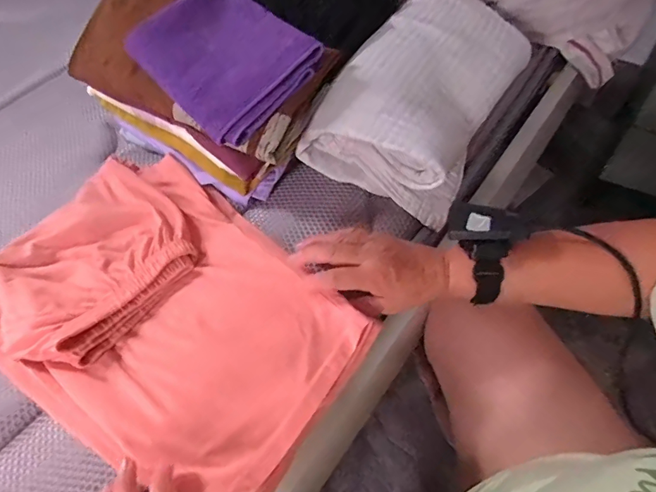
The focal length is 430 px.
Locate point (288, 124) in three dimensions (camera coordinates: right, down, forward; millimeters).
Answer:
(-40, -122, 431)

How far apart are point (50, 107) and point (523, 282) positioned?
0.62 metres

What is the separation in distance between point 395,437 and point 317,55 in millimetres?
684

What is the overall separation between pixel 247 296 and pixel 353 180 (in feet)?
0.56

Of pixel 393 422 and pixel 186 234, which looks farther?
pixel 393 422

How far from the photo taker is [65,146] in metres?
0.57

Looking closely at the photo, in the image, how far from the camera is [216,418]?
37.8 cm

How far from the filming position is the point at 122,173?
0.51 m

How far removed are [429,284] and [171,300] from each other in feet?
0.85

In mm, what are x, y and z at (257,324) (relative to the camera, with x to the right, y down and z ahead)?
(-68, 76, 418)

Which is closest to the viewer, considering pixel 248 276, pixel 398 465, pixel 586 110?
pixel 248 276

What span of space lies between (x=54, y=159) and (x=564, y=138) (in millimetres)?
794

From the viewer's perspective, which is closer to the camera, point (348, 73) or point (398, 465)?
point (348, 73)

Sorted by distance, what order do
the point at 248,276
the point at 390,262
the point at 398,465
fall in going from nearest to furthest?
the point at 390,262
the point at 248,276
the point at 398,465

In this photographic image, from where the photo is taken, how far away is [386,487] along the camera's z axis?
0.76 metres

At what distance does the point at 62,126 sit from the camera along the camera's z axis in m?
0.57

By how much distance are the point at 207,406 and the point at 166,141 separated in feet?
0.99

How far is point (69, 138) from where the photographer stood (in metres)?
0.57

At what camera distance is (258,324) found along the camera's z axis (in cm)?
41.8

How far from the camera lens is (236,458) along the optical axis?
0.36 metres

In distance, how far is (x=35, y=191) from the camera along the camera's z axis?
56.0 centimetres

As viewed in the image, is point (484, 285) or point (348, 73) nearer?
point (484, 285)

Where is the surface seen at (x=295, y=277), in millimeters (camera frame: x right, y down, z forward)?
(-32, 31, 431)
